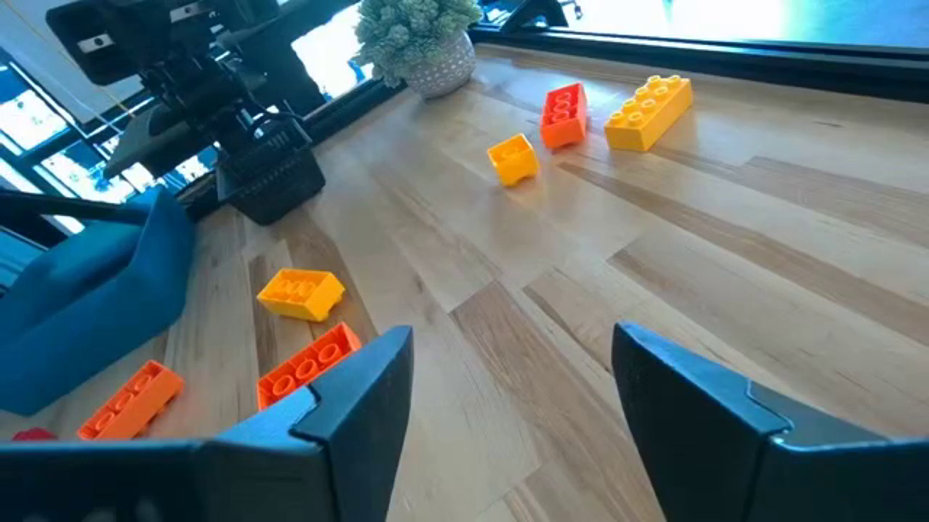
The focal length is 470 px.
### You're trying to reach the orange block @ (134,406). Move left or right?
Left

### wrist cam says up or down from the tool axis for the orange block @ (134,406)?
Down

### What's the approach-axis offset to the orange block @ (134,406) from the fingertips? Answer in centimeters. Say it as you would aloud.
Eighteen centimetres

